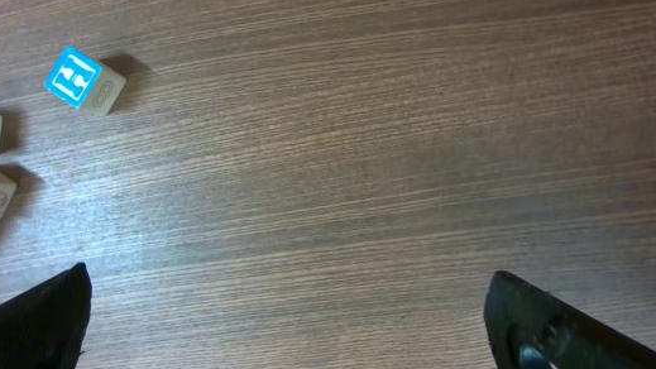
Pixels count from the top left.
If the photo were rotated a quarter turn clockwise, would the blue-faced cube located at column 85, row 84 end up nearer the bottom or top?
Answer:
Top.
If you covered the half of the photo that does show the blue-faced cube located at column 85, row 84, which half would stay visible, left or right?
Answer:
Right.
